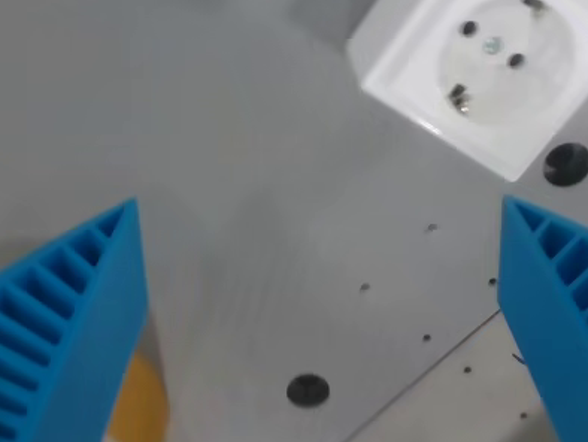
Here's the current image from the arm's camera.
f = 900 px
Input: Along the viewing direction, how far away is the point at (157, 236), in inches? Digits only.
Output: 13.5
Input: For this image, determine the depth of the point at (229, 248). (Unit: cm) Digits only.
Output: 34.7
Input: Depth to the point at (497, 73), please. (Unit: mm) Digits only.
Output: 283
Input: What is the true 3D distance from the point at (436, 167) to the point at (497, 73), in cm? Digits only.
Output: 5.9
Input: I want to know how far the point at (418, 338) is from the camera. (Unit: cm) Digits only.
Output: 37.0
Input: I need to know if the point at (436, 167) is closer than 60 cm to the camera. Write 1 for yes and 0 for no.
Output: 1
